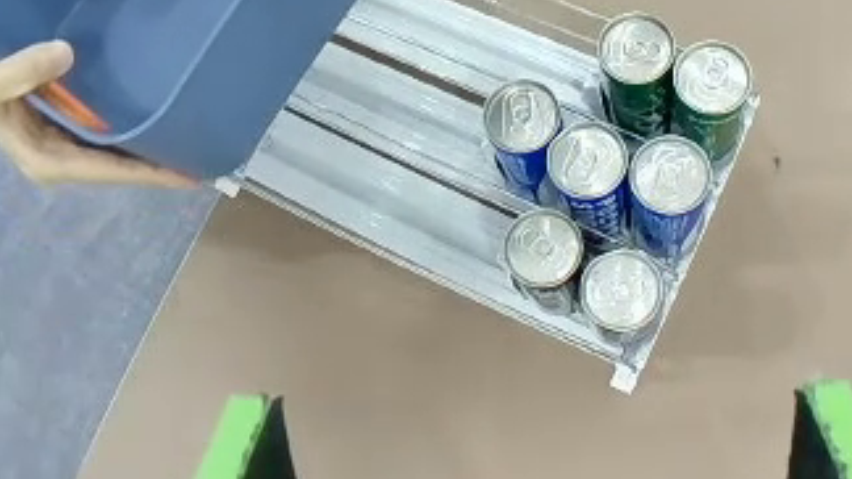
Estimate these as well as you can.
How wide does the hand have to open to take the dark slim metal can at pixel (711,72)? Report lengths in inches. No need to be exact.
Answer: 2in.
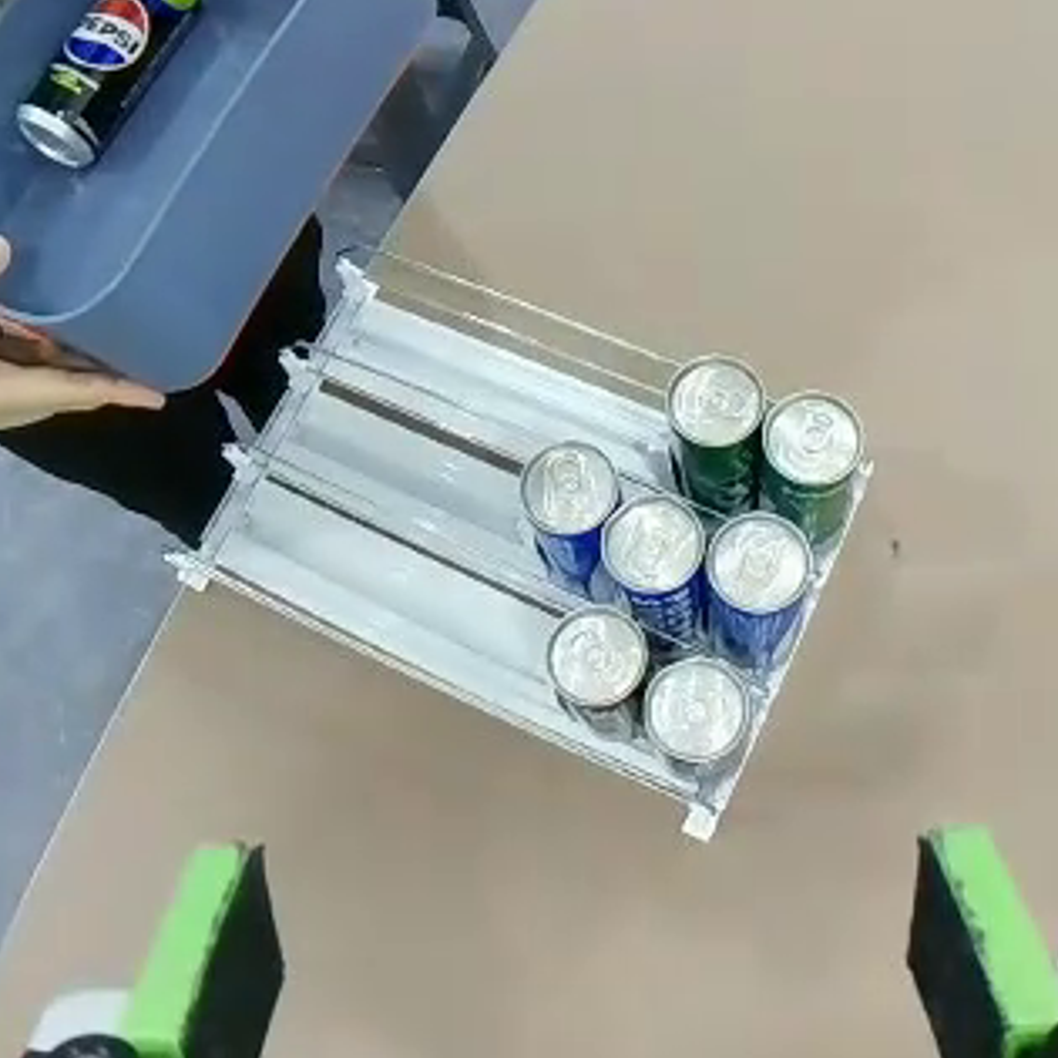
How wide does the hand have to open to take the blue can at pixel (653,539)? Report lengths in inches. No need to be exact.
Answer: 2in.
